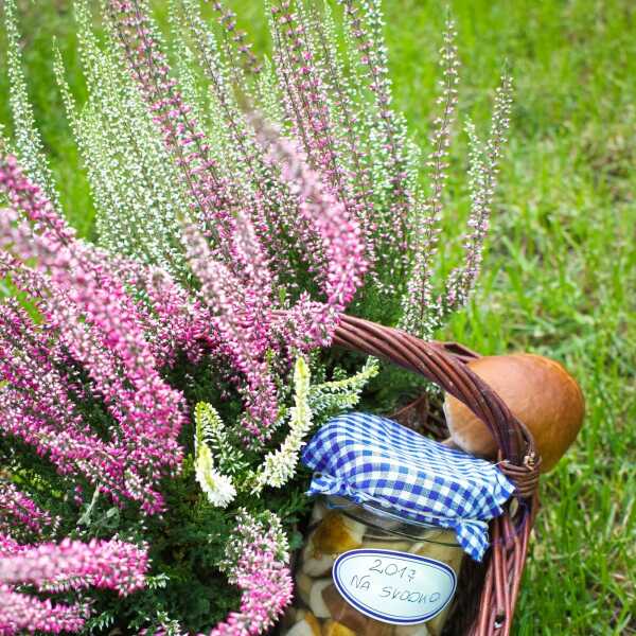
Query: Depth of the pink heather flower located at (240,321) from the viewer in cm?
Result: Roughly 59.1 cm.
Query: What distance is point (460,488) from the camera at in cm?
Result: Roughly 61.3 cm.
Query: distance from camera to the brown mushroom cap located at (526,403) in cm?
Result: Roughly 68.1 cm.
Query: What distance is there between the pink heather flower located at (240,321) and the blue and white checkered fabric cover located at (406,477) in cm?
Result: Roughly 11.0 cm.
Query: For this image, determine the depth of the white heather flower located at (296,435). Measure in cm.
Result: Roughly 55.0 cm.
